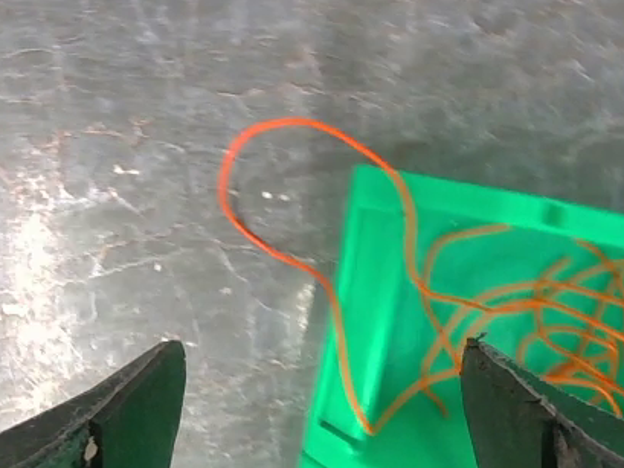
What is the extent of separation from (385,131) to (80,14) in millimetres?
128

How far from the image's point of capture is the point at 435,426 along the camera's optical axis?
0.262 m

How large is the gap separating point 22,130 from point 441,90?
17.0 centimetres

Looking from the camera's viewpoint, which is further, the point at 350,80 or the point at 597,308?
the point at 597,308

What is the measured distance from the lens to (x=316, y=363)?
0.881ft

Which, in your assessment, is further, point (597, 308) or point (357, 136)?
point (597, 308)

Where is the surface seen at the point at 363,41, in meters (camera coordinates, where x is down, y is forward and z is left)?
(-0.078, 0.249, -0.021)

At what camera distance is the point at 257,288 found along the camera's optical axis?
260mm

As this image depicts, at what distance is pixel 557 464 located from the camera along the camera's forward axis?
8.7cm

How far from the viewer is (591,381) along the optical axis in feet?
0.909

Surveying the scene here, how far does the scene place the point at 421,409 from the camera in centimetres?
26.9

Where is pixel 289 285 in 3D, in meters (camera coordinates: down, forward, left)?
(0.023, 0.261, 0.010)

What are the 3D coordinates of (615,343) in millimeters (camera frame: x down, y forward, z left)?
(53, 279, -147)

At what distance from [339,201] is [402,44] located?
69 millimetres

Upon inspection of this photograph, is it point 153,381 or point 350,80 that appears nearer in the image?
point 153,381

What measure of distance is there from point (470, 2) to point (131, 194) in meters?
0.160

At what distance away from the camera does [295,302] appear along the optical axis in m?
0.263

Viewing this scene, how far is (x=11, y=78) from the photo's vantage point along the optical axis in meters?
0.238

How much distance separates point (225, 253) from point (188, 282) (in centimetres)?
2.0

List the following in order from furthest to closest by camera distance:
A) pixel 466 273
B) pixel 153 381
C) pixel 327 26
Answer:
pixel 466 273 > pixel 327 26 > pixel 153 381

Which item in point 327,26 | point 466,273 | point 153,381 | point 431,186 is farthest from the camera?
point 466,273

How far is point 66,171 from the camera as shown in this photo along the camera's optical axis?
0.803 feet

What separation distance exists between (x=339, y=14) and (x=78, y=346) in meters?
0.177
